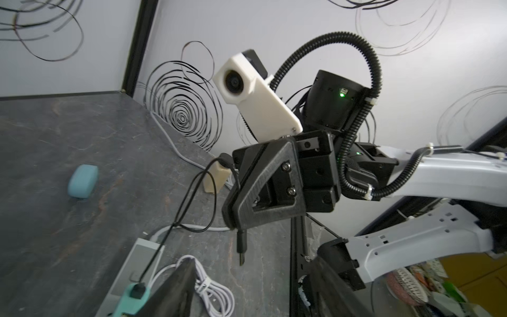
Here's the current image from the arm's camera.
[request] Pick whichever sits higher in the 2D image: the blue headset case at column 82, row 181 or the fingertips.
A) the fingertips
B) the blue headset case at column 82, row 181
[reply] B
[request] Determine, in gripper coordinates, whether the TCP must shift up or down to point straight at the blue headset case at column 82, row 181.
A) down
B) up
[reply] A
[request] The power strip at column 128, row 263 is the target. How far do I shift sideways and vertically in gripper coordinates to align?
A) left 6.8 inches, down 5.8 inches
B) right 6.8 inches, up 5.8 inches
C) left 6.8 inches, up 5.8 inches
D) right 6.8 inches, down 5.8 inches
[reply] A
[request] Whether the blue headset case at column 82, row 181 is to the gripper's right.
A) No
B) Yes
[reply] A
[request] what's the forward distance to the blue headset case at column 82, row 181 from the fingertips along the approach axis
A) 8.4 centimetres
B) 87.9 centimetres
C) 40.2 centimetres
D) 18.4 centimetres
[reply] D
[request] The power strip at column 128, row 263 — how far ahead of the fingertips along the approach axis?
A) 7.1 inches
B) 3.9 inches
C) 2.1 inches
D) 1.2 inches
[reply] B
